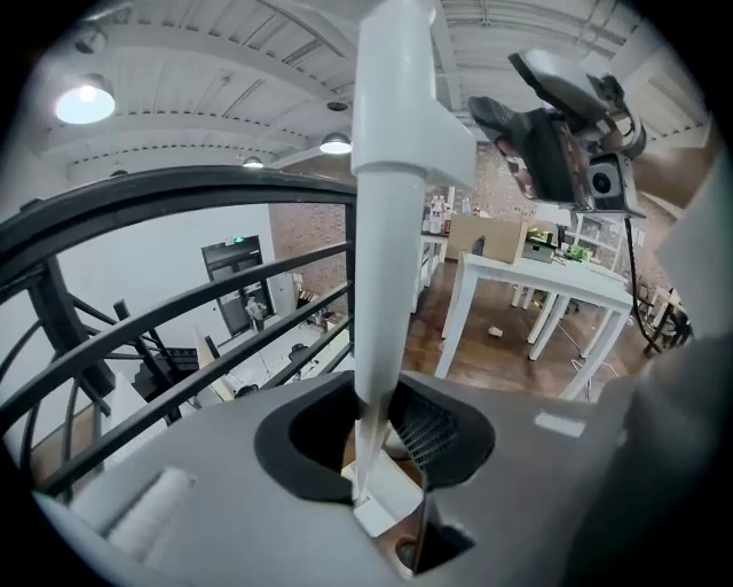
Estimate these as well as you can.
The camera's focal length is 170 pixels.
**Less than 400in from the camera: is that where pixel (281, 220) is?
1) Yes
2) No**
1

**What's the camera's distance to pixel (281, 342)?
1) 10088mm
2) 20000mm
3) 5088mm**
3

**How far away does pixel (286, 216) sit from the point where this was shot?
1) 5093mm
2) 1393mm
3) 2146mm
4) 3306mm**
1

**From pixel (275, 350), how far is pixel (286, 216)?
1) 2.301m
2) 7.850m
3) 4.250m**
3

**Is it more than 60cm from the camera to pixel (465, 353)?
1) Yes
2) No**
1

